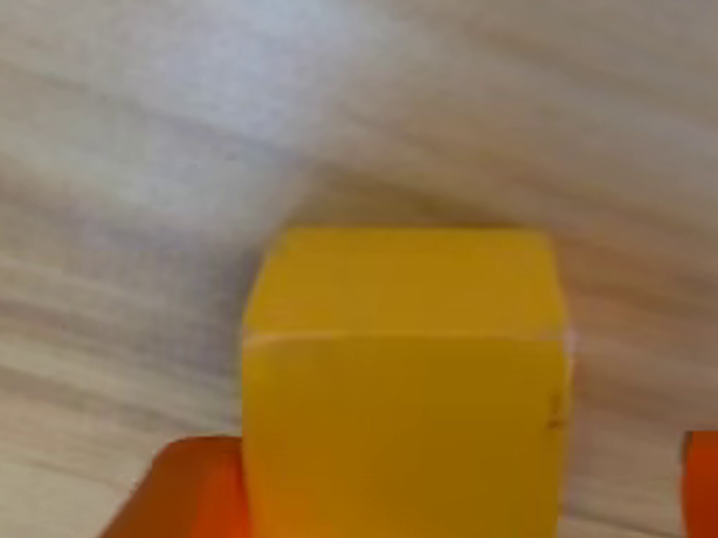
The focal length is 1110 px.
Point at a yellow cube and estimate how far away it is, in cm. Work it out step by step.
Pixel: (406, 356)
Edges: (243, 422), (564, 422)
Size in the image = 564 - 243 = 321 px
Actual size: about 3.7 cm
Distance = focal length * actual size / size in the image = 1110 * 3.7 / 321 = 12.8 cm
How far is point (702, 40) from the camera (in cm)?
14.8
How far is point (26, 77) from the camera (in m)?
0.150
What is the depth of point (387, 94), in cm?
15.1
